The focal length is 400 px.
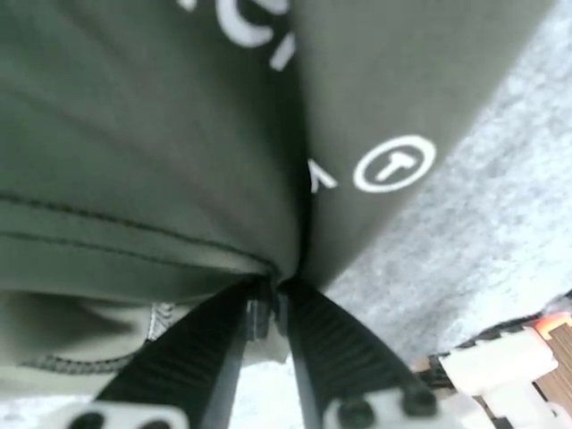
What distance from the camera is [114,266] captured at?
3.67 inches

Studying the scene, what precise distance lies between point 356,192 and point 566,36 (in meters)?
0.055

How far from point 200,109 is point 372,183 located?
43 millimetres

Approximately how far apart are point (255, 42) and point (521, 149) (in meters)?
0.080

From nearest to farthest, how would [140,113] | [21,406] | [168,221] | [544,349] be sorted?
1. [140,113]
2. [168,221]
3. [21,406]
4. [544,349]

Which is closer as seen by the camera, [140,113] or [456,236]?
[140,113]

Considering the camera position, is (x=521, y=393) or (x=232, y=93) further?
(x=521, y=393)

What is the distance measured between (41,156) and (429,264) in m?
0.118

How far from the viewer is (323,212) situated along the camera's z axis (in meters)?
0.100

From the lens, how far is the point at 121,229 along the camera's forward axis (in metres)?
0.087

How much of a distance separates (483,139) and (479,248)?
5.4cm

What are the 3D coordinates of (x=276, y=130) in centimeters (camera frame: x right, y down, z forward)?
(-0.2, -1.7, 8.2)

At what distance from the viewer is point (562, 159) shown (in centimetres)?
11.8

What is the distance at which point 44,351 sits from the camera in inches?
4.16

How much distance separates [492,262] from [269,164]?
10.8 centimetres

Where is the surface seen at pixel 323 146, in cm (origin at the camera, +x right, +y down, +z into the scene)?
(0.8, -1.5, 8.5)

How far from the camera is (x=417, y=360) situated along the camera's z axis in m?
0.203

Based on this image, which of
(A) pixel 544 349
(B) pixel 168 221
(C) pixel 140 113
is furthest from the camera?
(A) pixel 544 349

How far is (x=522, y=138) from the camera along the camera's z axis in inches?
4.16

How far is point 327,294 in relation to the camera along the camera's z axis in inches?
5.18

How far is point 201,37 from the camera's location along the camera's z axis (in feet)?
0.211

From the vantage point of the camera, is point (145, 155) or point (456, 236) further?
point (456, 236)

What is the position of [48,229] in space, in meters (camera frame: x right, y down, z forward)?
(-0.047, 0.003, 0.082)
